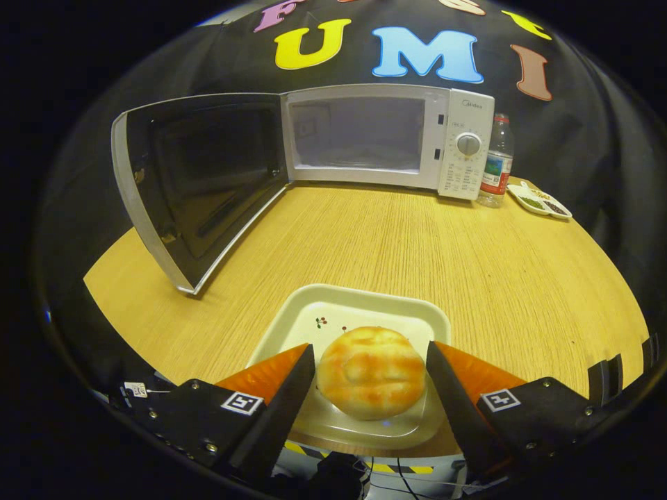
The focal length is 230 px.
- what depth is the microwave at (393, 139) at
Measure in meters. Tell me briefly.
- The depth is 0.353 m.
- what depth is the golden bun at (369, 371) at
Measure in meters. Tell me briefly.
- The depth is 0.113 m.
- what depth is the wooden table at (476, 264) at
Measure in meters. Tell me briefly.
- The depth is 0.240 m.
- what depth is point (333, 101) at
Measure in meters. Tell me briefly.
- The depth is 0.329 m.
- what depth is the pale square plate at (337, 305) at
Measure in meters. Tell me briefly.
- The depth is 0.212 m.
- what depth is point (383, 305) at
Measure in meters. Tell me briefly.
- The depth is 0.195 m.
